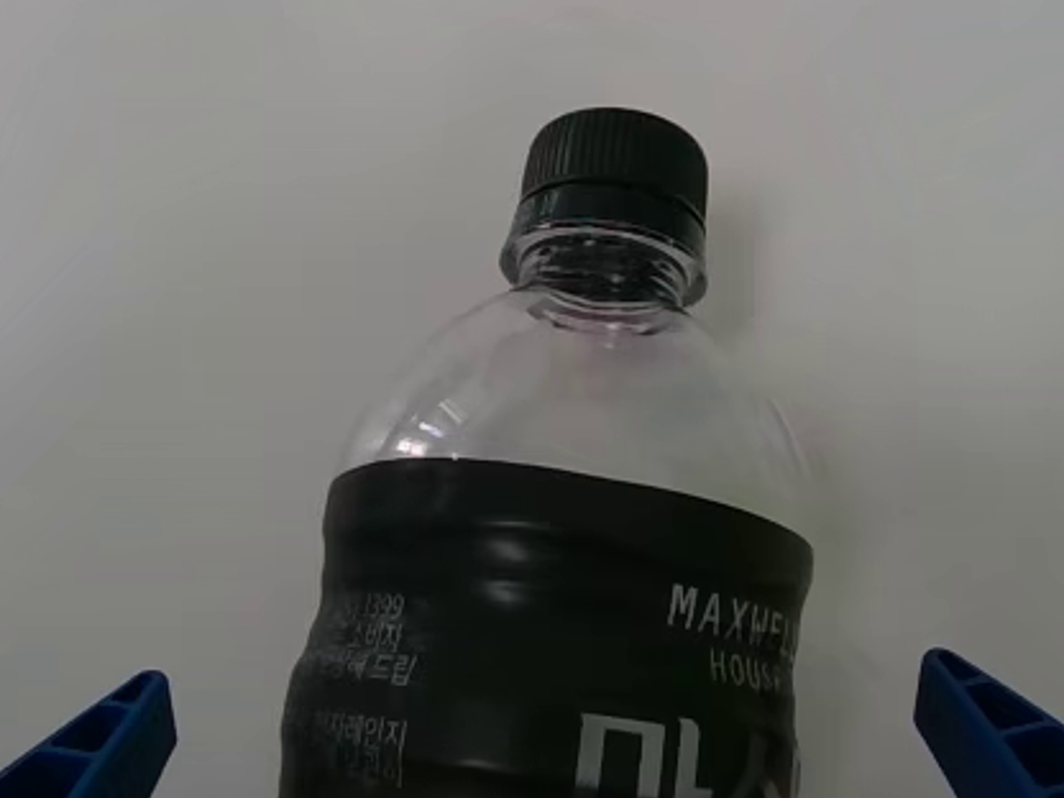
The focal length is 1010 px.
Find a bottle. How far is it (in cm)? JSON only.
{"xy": [538, 735], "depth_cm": 10.5}
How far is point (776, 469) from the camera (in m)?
0.179
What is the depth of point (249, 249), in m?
0.213
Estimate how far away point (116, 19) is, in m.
0.240
